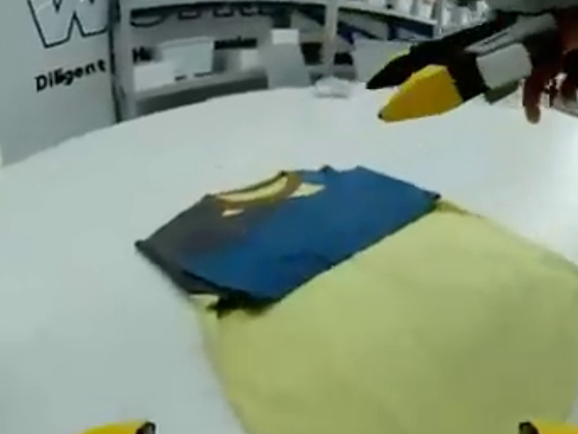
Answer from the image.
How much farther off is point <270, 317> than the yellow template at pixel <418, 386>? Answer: 2.6 inches
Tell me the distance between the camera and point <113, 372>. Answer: 8.8 inches
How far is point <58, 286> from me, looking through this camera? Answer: 12.3 inches
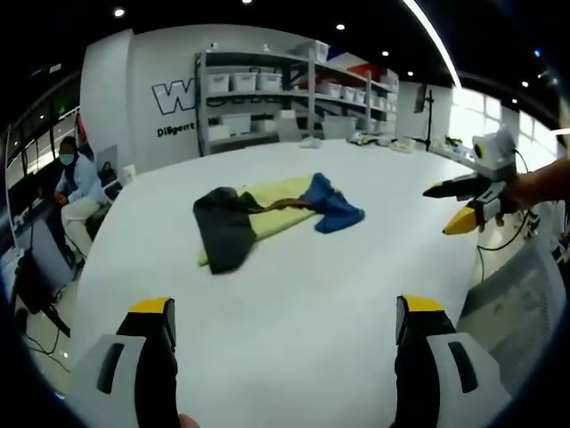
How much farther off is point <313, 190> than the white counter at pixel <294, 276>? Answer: 8.1 inches
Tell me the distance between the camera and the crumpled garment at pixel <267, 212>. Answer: 16.0 inches
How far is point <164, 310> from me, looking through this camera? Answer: 2.9 inches
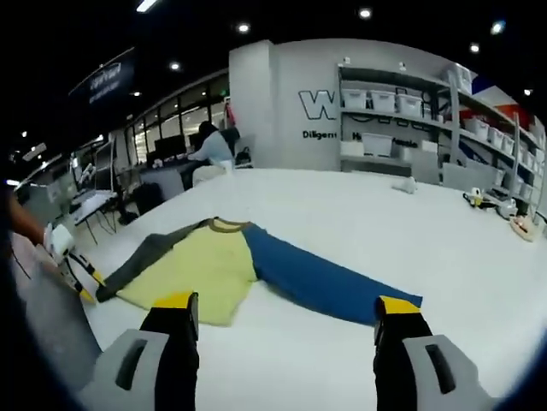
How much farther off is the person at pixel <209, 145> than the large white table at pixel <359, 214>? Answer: 58.1 inches
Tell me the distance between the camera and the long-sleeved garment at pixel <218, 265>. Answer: 13.9 inches
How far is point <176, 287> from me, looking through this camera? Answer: 11.4 inches
